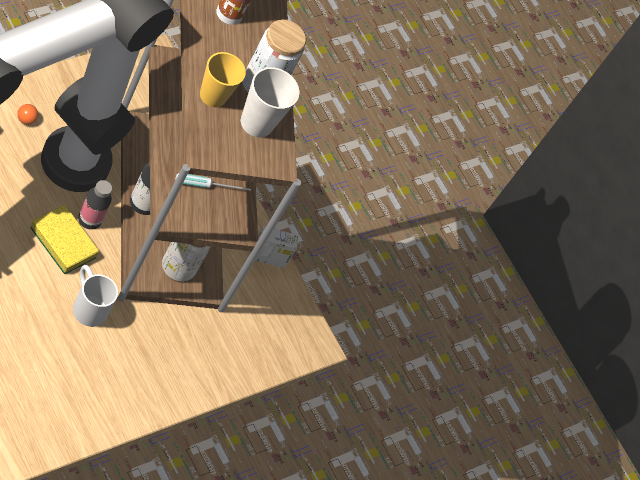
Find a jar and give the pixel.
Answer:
(277, 49)

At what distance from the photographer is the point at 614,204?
14.541 ft

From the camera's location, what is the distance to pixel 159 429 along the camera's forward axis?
3285mm

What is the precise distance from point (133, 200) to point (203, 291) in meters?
0.220

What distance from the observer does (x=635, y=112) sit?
14.023 ft

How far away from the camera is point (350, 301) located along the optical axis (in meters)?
4.632

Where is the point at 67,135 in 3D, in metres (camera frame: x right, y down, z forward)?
(-0.470, -0.194, 3.403)

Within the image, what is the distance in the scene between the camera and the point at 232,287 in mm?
3371

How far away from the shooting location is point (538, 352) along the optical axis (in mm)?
4743

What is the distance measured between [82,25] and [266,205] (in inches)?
67.32

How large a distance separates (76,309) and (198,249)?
247 mm

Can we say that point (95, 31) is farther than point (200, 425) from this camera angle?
No

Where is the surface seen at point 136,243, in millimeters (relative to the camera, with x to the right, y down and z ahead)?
(-345, 7, 3442)

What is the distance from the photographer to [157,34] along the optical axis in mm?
3102

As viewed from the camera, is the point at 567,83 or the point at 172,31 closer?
the point at 172,31

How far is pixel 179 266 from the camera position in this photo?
3.382m

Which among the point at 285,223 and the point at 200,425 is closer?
the point at 200,425

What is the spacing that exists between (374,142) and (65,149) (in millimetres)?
1612
